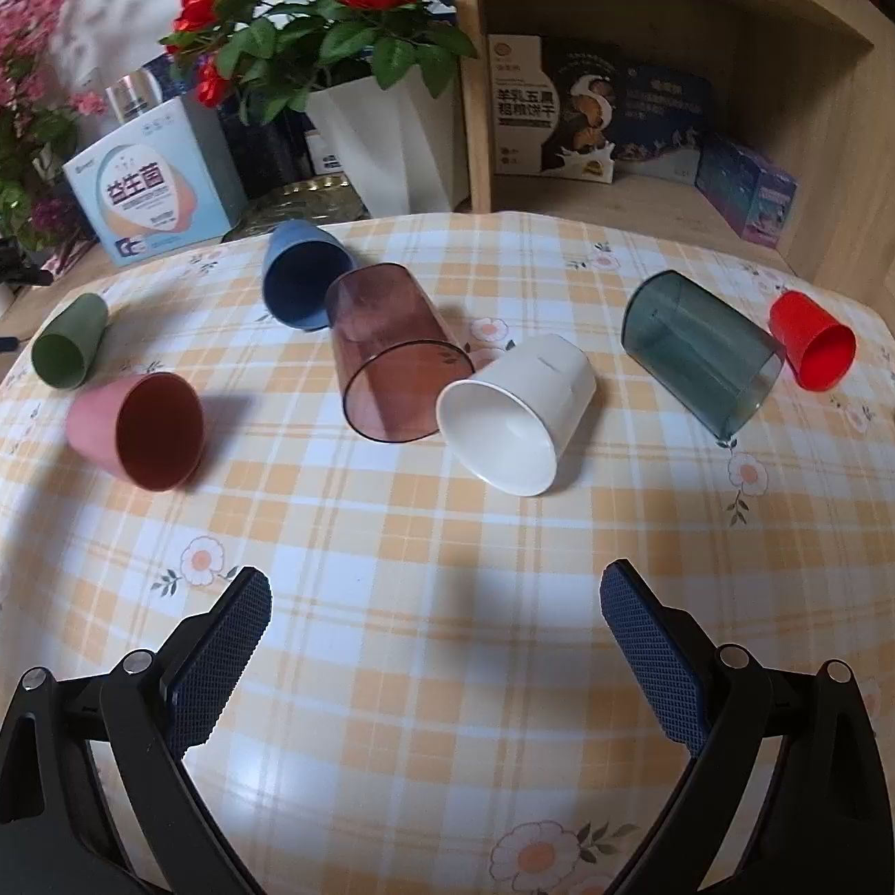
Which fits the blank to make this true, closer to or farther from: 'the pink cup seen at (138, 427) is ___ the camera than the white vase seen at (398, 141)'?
closer to
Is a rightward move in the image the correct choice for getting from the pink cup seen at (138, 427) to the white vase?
yes
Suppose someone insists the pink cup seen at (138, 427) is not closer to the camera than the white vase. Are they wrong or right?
wrong
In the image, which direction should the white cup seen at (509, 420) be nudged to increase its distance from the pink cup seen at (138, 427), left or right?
right
